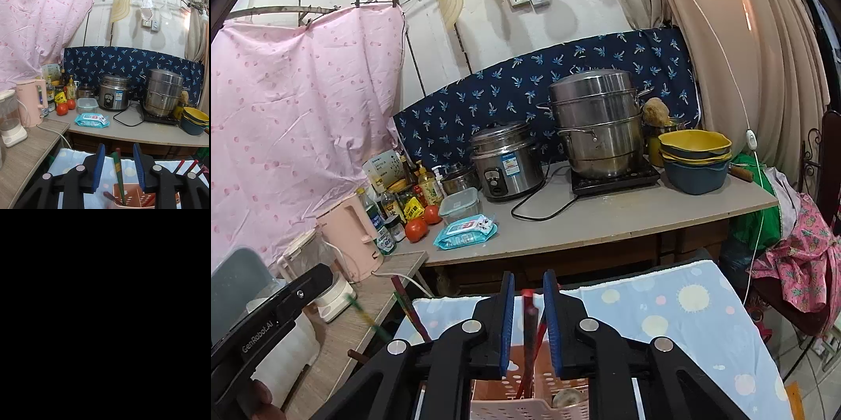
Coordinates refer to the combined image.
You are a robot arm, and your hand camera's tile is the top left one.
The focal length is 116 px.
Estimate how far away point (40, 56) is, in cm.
68.2
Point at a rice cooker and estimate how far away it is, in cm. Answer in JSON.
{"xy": [114, 93], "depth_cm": 81.3}
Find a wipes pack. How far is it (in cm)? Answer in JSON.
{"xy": [92, 120], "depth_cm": 64.6}
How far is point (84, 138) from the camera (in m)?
0.74
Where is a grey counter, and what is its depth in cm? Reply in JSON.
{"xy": [137, 129], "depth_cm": 69.3}
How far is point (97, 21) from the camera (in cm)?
90.0
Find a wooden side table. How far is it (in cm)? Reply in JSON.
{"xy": [24, 157], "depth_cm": 31.6}
